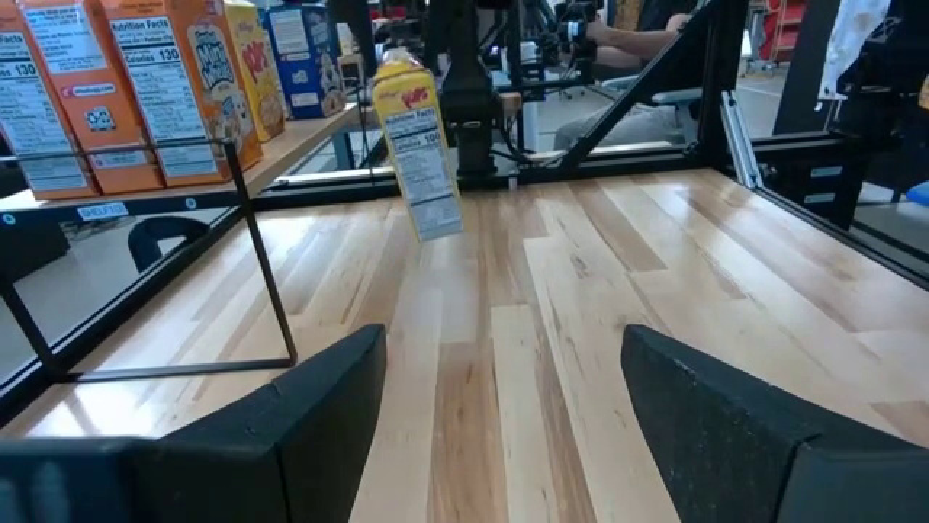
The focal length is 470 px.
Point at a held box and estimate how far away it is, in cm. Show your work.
Position in the image: (414, 146)
Endpoints: (397, 58), (435, 237)
Apparent span = √((435 − 397)² + (237 − 58)²) = 183 px
Actual span ≈ 12.8 cm
Depth = focal length × actual span / apparent span = 470 × 12.8 / 183 = 32.9 cm
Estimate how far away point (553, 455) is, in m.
0.278
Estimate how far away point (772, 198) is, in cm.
59.7
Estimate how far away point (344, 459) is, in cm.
8.0
